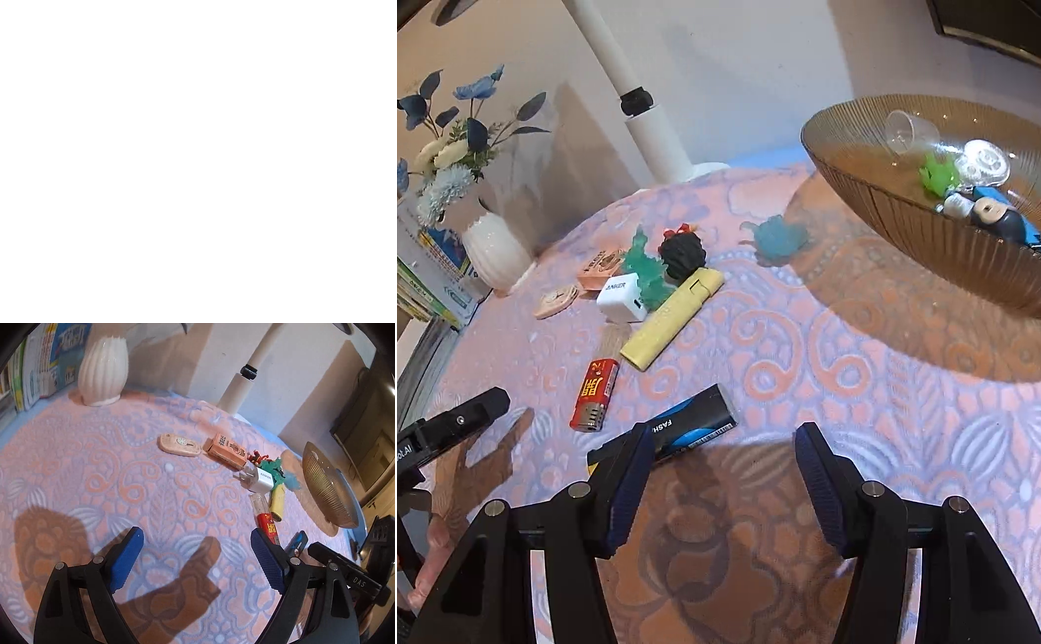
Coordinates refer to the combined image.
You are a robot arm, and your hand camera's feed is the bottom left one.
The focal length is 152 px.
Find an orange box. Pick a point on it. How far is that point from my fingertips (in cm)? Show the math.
Where the fingertips would meet: at (195, 527), depth ≈ 13.1 cm
Orange box: at (226, 450), depth ≈ 20.1 cm
Forward = object depth − fingertip depth = 20.1 − 13.1 = 7.0 cm
Right of the fingertips ≈ 4.2 cm
Down from the fingertips ≈ -8.6 cm
Distance = √(forward² + right² + down²) = √(7.0² + 4.2² + (-8.6)²) = 11.9 cm
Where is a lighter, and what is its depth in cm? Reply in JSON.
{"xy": [267, 522], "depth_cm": 16.1}
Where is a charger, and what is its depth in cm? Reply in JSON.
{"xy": [259, 479], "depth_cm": 18.2}
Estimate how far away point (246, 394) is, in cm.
27.2
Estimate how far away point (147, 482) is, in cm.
14.4
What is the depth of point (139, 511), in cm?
12.4
